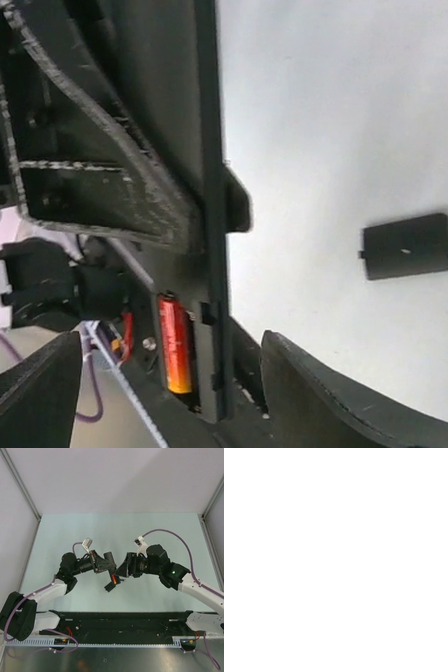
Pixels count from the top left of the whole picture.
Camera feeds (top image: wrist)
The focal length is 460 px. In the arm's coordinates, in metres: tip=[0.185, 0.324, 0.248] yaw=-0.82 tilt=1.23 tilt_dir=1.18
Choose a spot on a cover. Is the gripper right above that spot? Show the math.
Cover: at (405, 246)
Spot straight below the gripper: (204, 339)
Error right in the image ≈ -0.014 m (as if seen from straight overhead; perspective puts the point's pixel right of the landing spot)
Error up in the image ≈ 0.065 m
Image right, in the arm's axes = (cos(yaw), sin(yaw)) = (cos(-0.82), sin(-0.82)) = (0.682, -0.731)
Image up, in the arm's axes = (-sin(yaw), cos(yaw)) = (0.731, 0.682)
Move = error right · image right + error up · image up = -0.014 · (0.682, -0.731) + 0.065 · (0.731, 0.682) = (0.038, 0.055) m
Target = tip + move = (0.185, 0.324) + (0.038, 0.055) = (0.223, 0.379) m
Distance to move = √(0.038² + 0.055²) = 0.067 m
Lined up (within 0.02 m)? 0.067 ≥ 0.02, so no
